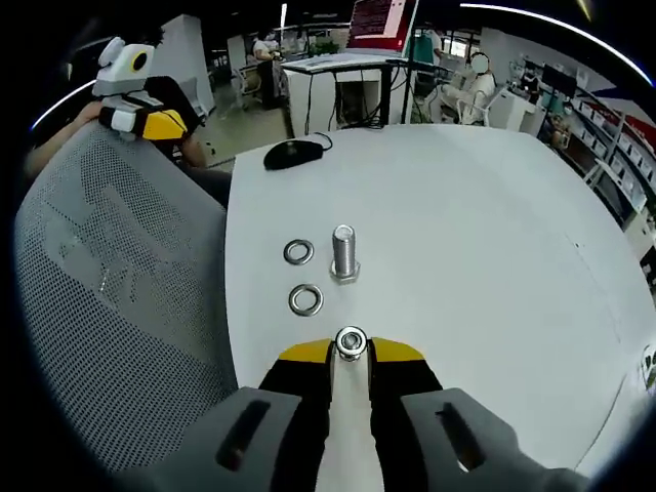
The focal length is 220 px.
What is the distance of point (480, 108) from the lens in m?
1.43

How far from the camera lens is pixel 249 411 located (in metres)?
0.04

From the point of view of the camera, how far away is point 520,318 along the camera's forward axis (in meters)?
0.18

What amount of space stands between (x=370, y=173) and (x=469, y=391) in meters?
0.34

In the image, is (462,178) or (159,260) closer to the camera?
(159,260)

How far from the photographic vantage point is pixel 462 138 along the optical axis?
46.2 centimetres

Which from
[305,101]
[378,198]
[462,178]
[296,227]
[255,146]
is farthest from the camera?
[255,146]

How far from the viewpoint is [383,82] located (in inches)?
22.93

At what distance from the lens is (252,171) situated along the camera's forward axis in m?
0.37

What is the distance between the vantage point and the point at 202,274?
9.16 inches

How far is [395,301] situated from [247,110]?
13.862 ft

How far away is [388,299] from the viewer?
21.3cm

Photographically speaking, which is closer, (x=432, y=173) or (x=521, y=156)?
(x=432, y=173)

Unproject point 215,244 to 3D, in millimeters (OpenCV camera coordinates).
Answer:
(-185, 1, 277)

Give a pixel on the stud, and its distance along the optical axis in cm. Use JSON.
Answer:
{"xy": [344, 252], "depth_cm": 18.9}

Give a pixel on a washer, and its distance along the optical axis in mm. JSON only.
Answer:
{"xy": [351, 341], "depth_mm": 128}

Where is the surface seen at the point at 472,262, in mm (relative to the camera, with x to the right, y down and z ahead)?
(160, 24, 236)

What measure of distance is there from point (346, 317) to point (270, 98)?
12.650 ft

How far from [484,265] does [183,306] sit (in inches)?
14.09
